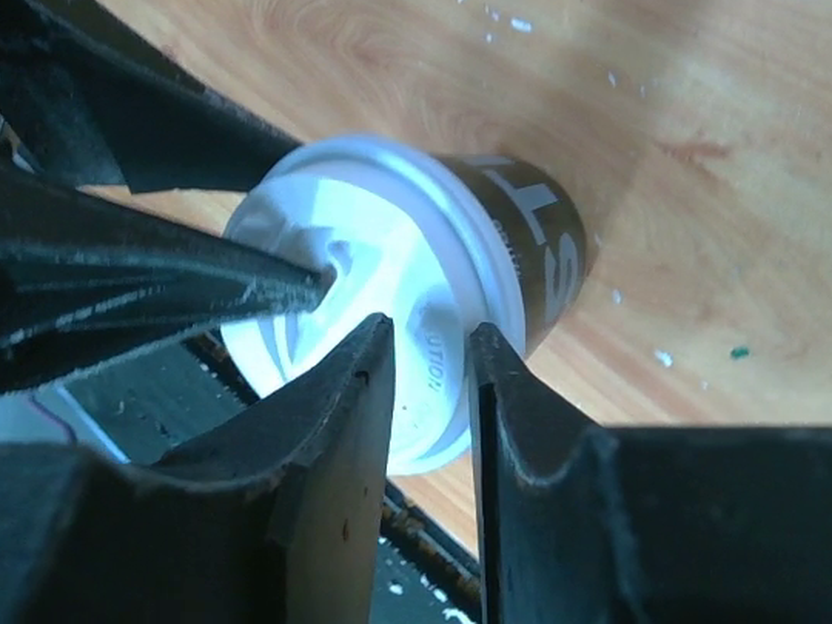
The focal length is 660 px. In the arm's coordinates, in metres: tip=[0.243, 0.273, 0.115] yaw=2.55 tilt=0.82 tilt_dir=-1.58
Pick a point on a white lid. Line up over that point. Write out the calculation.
White lid: at (361, 211)
Going straight down, the gripper lands at: (437, 327)
Error right in the image ≈ -0.019 m
Error up in the image ≈ 0.026 m
Image right, in the arm's axes = (cos(yaw), sin(yaw)) = (cos(2.55), sin(2.55)) = (-0.830, 0.558)
Image up, in the arm's axes = (-sin(yaw), cos(yaw)) = (-0.558, -0.830)
Move = error right * image right + error up * image up = -0.019 * (-0.830, 0.558) + 0.026 * (-0.558, -0.830) = (0.001, -0.032) m
Target = tip + move = (0.243, 0.273) + (0.001, -0.032) = (0.244, 0.241) m
Length of the move = sqrt(0.001^2 + (-0.032)^2) = 0.032 m
Already lined up (within 0.02 m)? 0.032 >= 0.02, so no
